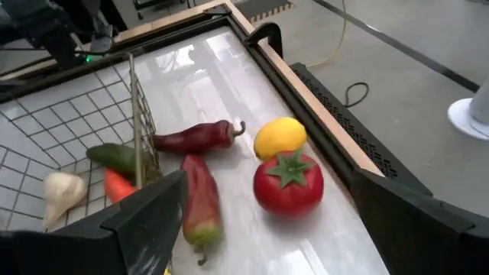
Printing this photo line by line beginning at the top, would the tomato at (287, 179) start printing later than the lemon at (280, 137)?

Yes.

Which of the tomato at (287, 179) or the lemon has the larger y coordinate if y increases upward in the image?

The lemon.

